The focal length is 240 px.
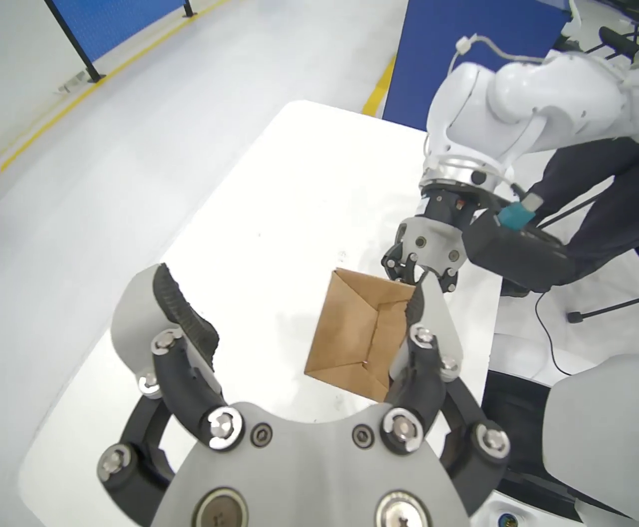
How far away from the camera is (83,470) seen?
305 millimetres

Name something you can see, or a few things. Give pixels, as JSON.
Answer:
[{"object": "blue panel", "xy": [474, 59]}, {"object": "carton", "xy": [349, 335]}]

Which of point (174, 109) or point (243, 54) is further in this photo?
point (243, 54)

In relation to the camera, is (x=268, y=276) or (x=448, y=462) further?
(x=268, y=276)

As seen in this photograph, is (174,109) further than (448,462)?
Yes

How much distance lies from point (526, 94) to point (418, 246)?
0.166m

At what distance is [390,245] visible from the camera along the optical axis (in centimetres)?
45.5

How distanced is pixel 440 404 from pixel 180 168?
5.874 ft

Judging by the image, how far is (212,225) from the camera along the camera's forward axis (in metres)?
0.479

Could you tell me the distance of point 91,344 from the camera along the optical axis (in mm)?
1052

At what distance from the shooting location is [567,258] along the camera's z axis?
145 millimetres

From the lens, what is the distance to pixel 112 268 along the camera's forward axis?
1.211 m

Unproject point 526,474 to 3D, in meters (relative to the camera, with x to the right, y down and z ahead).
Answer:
(0.585, 0.556, 0.567)

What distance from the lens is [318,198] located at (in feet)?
1.654

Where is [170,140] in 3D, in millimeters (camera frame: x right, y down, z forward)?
(-959, -883, 1598)

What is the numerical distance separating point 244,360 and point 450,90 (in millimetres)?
429

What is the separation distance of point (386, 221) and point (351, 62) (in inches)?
88.15

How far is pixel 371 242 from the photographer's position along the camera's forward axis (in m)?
0.459
